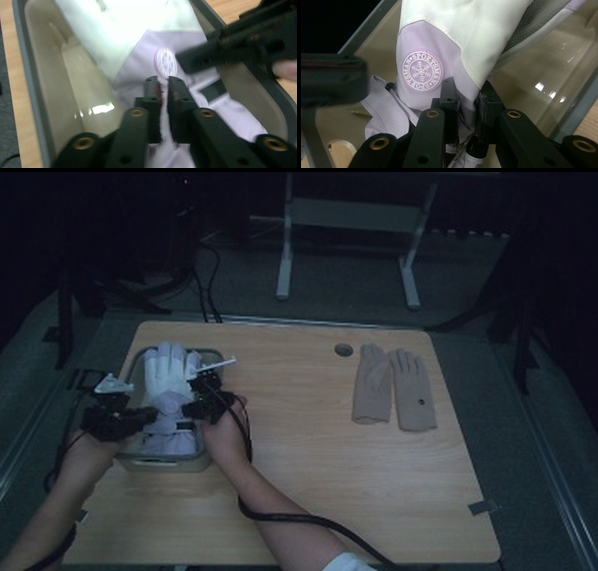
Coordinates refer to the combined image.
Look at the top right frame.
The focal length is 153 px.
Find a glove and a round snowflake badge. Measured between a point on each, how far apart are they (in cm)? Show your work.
Glove: at (465, 115), depth ≈ 8.8 cm
Round snowflake badge: at (422, 71), depth ≈ 8.8 cm
Offset in the image plane ≈ 3.6 cm
Depth offset = 8.8 − 8.8 = 0.0 cm
Distance = √(offset in the image plane² + depth offset²) = √(3.6² + 0.0²) = 3.6 cm
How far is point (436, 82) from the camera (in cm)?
9.0
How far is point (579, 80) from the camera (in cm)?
14.4
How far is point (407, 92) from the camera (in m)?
0.094
